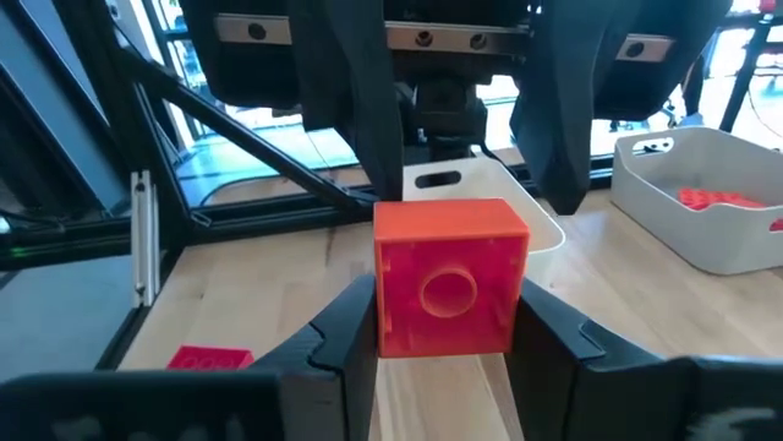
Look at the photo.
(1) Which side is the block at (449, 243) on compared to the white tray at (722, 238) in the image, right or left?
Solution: Left.
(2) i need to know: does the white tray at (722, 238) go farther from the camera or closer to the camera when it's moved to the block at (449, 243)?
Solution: Closer.
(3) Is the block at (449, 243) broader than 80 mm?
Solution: No.
